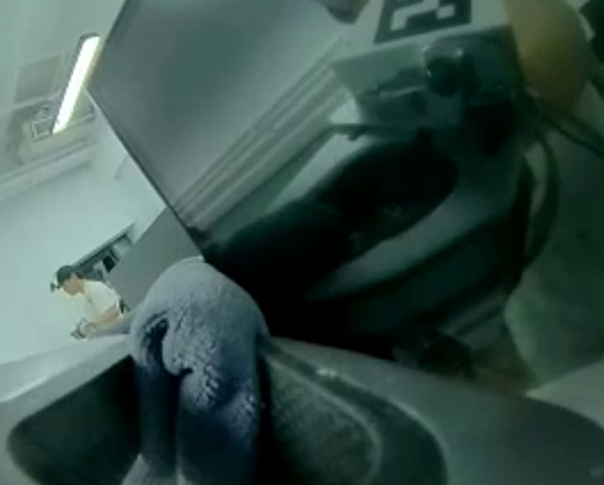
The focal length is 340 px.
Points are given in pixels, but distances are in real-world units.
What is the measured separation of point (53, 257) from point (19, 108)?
171.7 cm

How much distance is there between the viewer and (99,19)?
2568 millimetres

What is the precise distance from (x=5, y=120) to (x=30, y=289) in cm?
193.4

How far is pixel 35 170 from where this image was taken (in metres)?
2.94

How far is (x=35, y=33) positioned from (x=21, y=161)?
1601mm

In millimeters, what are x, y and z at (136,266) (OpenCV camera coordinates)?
(-370, 66, 733)

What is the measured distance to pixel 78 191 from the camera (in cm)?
359.2

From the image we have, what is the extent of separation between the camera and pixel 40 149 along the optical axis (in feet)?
9.87

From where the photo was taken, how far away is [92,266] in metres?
3.64

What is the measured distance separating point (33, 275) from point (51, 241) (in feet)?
1.49

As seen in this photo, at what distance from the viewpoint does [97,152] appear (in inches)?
144.14

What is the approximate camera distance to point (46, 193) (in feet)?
10.73

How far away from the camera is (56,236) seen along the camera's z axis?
3231mm

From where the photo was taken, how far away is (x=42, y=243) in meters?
3.08

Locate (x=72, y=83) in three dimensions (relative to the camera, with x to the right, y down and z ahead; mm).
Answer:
(-1866, -1294, 2222)

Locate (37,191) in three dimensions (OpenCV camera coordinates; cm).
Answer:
(-300.4, -49.2, 318.6)
